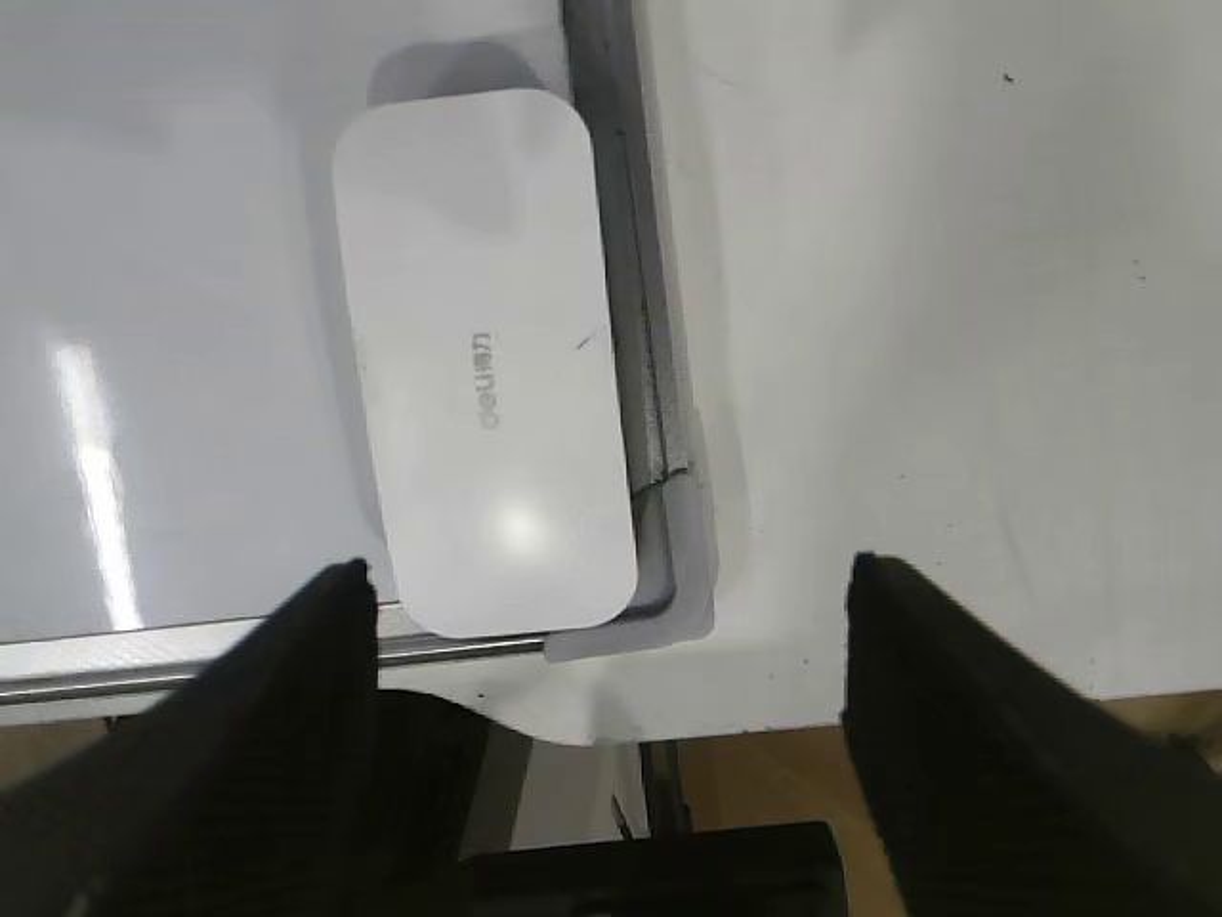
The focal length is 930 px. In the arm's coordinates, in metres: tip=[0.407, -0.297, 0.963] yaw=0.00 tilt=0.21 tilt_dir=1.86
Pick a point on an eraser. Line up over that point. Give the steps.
Eraser: pixel (487, 362)
Going straight down, the gripper lands at: (624, 432)
Offset right in the picture ≈ -0.033 m
Offset up in the picture ≈ 0.016 m
Picture right, in the arm's axes = (cos(yaw), sin(yaw)) = (cos(0.00), sin(0.00)) = (1.000, 0.000)
Picture up, in the arm's axes = (-sin(yaw), cos(yaw)) = (0.000, 1.000)
Move = offset right · picture right + offset up · picture up = -0.033 · (1.000, 0.000) + 0.016 · (0.000, 1.000) = (-0.033, 0.016) m
Goal = tip + move = (0.407, -0.297) + (-0.033, 0.016) = (0.374, -0.281) m
Distance to move = √((-0.033)² + 0.016²) = 0.037 m
Lined up already (within 0.02 m)? 0.037 ≥ 0.02, so no
